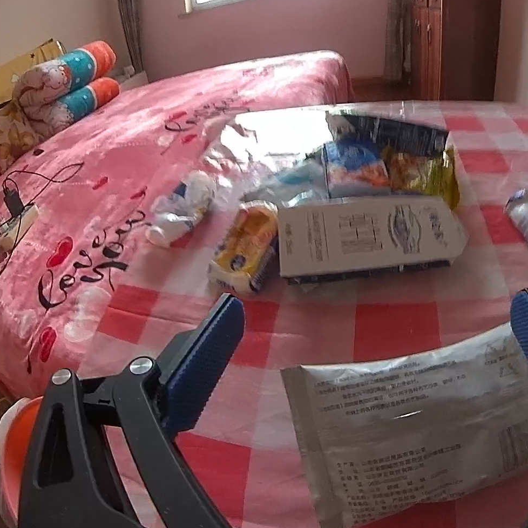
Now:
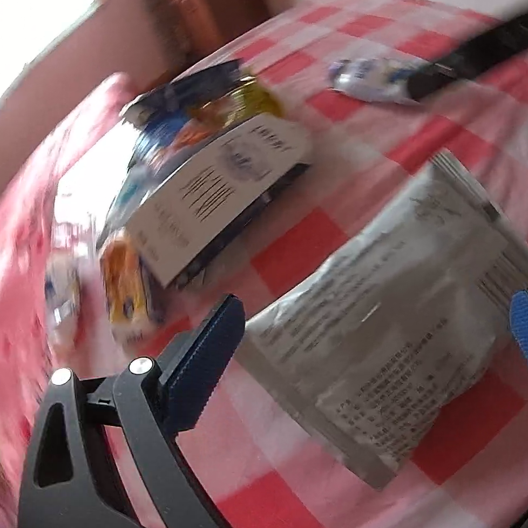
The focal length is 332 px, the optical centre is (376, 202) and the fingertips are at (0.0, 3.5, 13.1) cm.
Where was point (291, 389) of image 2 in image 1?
[314, 433]
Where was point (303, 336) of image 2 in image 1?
[351, 403]
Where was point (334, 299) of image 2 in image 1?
[391, 390]
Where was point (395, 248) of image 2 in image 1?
[457, 377]
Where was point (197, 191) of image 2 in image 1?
[353, 228]
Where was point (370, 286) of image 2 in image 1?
[421, 396]
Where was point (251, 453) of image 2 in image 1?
[243, 426]
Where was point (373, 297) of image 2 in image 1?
[420, 404]
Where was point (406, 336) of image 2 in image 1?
[425, 442]
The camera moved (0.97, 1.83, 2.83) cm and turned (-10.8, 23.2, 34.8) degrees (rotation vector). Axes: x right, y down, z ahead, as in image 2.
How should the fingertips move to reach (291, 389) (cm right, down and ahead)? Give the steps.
Match in image 1: (314, 433)
Lens distortion: too large to triangulate
Estimated depth ≈ 11.2 cm
Right of the camera ≈ -3.3 cm
Down from the camera ≈ 7.3 cm
From the fingertips = (right, down, depth) - fingertips = (-3.3, 7.3, 11.2) - (0.0, 3.5, 13.1) = (-3.3, 3.8, -1.9) cm
Between the fingers? no
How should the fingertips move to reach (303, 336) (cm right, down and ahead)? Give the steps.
Match in image 1: (351, 403)
Lens distortion: too large to triangulate
Estimated depth ≈ 11.9 cm
Right of the camera ≈ -2.8 cm
Down from the camera ≈ 5.2 cm
From the fingertips = (right, down, depth) - fingertips = (-2.8, 5.2, 11.9) - (0.0, 3.5, 13.1) = (-2.8, 1.7, -1.2) cm
Between the fingers? maybe
